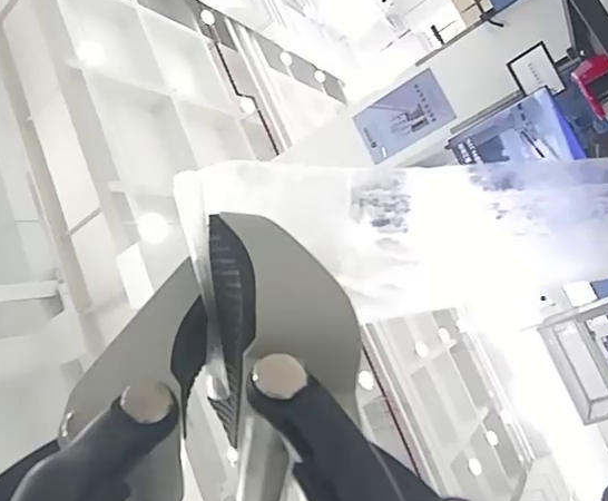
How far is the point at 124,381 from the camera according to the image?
8.9cm

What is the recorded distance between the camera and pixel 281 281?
0.101 m

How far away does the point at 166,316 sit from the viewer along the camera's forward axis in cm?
10.2

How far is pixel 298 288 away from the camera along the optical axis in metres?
0.101

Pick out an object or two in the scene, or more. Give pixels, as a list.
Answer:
- clear tape strip (591, 219)

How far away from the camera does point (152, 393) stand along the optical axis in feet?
0.273

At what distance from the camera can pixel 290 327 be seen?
0.097m
